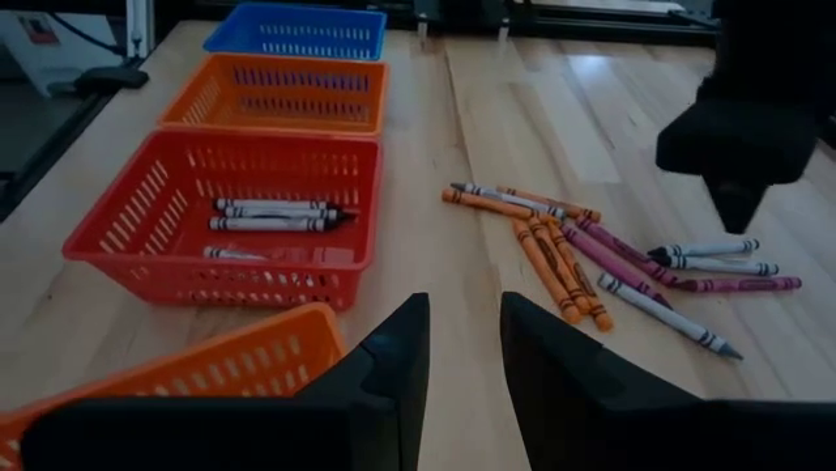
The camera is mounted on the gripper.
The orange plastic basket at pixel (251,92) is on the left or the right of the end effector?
left

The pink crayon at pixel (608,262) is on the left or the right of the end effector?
right

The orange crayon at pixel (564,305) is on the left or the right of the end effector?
right

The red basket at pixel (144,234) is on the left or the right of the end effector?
left

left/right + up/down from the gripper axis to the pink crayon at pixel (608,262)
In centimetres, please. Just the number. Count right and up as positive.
[11.9, -6.4]

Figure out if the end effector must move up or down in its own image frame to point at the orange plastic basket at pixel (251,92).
up

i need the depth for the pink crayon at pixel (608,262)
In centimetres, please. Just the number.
29.6

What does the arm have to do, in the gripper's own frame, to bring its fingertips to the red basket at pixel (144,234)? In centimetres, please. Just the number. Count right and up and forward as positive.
[-17.9, -3.3, 14.4]

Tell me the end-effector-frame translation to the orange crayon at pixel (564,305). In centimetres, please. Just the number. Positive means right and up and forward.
[7.9, -7.8, 14.0]

